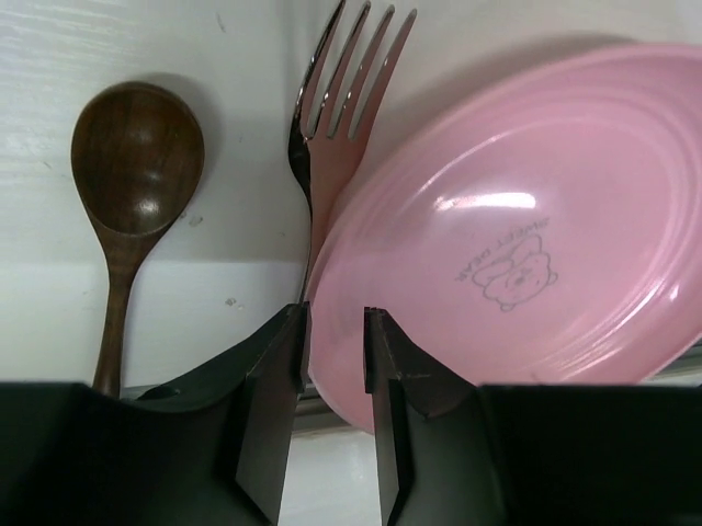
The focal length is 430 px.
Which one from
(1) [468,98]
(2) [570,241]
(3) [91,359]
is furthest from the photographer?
(2) [570,241]

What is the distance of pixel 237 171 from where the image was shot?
0.447ft

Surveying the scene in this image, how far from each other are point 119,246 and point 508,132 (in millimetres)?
132

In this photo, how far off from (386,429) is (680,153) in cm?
17.6

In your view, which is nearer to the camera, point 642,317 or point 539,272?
point 539,272

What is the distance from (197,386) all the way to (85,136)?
0.07 metres

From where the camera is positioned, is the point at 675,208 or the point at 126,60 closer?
the point at 126,60

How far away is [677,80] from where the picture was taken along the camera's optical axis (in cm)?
14.7

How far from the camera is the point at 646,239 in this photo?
20.5 centimetres

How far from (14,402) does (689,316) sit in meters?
0.26

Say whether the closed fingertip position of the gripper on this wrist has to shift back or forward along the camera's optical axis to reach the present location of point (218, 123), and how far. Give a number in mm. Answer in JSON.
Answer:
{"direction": "back", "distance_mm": 24}

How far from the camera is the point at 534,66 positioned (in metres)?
0.14

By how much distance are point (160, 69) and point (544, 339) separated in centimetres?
21.2

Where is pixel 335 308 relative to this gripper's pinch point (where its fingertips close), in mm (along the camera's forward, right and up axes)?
(20, 0, 0)

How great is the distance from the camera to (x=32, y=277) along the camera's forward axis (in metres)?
0.14

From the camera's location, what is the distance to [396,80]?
13.3 cm

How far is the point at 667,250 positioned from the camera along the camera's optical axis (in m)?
0.21

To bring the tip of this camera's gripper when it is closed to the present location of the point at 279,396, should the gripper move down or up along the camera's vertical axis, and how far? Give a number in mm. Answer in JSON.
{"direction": "down", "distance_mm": 18}

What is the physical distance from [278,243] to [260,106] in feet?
0.16

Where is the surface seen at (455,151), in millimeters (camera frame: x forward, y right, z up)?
(147, 36, 39)

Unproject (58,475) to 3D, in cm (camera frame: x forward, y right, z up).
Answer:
(3.6, -2.5, -1.7)

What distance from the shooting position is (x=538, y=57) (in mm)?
142

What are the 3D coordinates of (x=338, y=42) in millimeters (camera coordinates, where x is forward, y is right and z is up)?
(121, -4, 64)

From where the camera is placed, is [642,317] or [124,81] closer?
[124,81]

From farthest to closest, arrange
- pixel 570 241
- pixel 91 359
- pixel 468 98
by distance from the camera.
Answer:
pixel 570 241 > pixel 91 359 > pixel 468 98

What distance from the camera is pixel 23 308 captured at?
0.14 meters

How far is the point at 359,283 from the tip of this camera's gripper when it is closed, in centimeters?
2.5
